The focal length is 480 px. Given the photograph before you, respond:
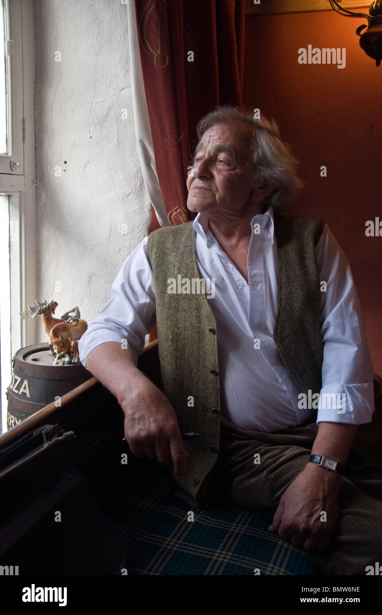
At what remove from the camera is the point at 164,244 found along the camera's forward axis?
145cm

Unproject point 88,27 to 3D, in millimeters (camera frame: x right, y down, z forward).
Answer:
(-374, -1022, 1747)

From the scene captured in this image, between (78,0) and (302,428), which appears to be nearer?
(302,428)

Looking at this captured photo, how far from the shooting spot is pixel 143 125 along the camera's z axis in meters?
1.65

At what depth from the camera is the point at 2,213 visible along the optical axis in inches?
69.8

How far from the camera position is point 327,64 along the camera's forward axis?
202 cm

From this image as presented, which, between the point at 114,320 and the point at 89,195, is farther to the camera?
the point at 89,195

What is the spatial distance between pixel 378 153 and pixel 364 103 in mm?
216

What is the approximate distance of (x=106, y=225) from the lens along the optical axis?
183cm

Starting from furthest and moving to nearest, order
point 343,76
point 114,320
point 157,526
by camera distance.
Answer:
1. point 343,76
2. point 114,320
3. point 157,526

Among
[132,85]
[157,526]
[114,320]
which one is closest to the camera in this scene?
[157,526]

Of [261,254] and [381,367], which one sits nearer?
[261,254]

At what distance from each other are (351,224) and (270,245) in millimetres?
856

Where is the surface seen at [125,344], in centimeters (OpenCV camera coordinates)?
(-18, 10, 130)

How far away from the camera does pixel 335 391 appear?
4.15 ft

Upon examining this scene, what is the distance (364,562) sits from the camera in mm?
1059

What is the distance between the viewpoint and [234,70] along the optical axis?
6.07ft

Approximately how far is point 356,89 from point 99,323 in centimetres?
150

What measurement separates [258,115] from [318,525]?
1243mm

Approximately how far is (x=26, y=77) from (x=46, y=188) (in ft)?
1.33

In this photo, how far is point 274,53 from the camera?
6.75ft

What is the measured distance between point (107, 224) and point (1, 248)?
407mm

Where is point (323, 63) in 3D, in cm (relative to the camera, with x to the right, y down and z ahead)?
(56, -103, 202)
